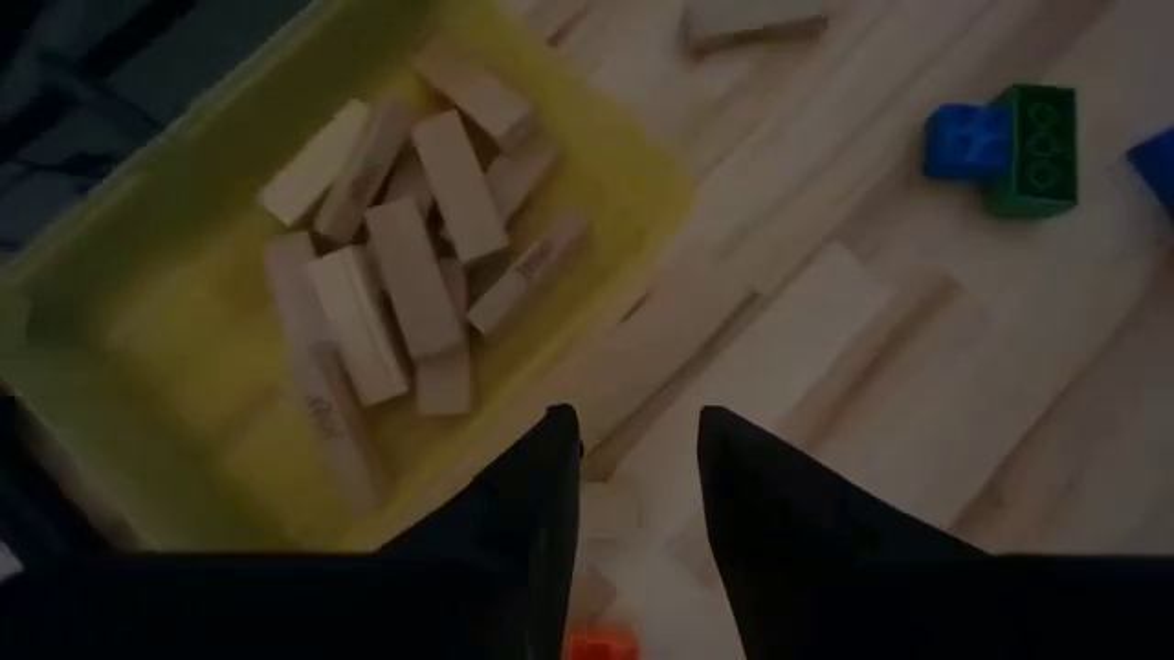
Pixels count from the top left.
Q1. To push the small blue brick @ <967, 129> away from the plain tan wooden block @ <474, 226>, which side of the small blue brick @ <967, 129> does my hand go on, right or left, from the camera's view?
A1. left

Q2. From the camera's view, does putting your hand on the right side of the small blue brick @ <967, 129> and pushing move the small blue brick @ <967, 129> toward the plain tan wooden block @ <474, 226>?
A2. yes

